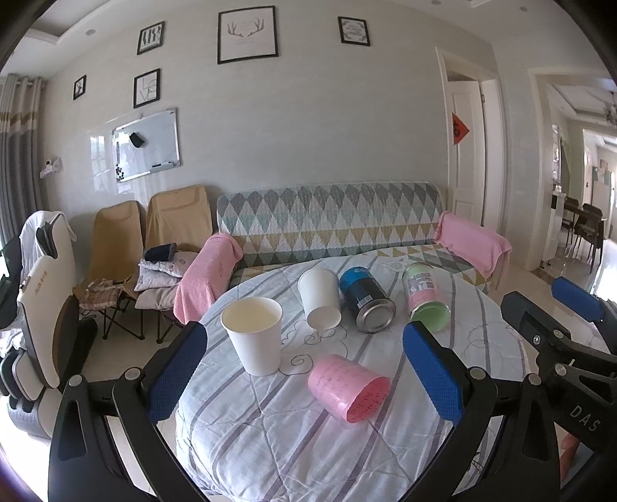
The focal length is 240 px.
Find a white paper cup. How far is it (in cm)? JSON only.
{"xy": [319, 298], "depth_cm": 34.4}
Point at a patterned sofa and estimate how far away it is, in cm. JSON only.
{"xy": [328, 224], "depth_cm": 143.5}
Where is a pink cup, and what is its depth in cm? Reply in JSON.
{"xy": [349, 388], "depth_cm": 19.0}
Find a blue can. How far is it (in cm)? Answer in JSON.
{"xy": [366, 303], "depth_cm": 31.9}
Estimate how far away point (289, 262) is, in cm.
144.1
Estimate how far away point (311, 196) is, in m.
1.450
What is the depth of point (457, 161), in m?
2.180
